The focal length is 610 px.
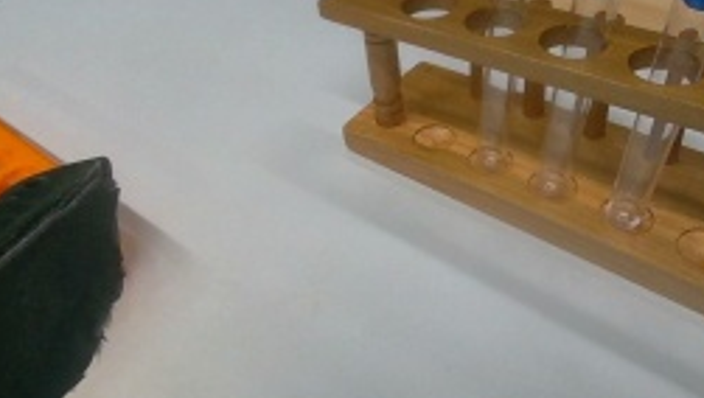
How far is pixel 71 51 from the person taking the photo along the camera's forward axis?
1.425 ft

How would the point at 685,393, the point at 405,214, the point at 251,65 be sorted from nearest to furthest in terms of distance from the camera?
1. the point at 685,393
2. the point at 405,214
3. the point at 251,65

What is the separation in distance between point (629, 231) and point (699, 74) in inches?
2.85

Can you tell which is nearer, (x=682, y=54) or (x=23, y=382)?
(x=23, y=382)

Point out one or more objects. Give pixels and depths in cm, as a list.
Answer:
- wooden rack (601, 77): 18.7 cm

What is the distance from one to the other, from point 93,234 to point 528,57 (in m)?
0.162

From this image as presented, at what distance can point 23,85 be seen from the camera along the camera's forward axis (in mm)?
409

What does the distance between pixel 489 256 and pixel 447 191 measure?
0.128 ft

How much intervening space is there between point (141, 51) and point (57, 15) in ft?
0.396

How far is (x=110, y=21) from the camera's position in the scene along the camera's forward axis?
46.2 cm

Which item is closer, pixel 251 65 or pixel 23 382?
pixel 23 382

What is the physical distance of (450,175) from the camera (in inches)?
10.62

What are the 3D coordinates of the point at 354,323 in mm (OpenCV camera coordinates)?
(1, 48, 240)

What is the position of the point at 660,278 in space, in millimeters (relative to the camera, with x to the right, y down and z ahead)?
(112, 29, 224)

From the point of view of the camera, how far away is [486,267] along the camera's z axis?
24.9 cm

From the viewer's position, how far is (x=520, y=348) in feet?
0.730

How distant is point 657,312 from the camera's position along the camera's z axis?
223 mm

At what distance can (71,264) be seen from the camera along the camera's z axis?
0.073 m
